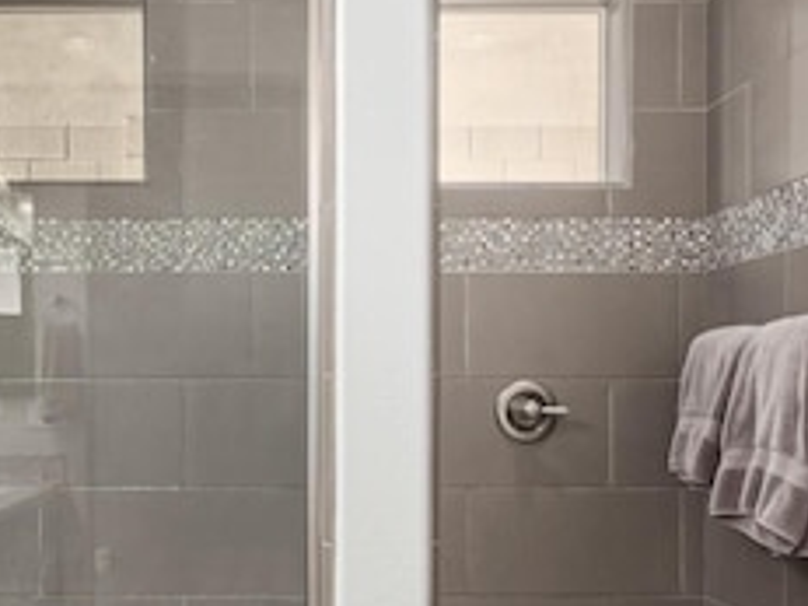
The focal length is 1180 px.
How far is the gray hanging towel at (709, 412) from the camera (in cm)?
284.0
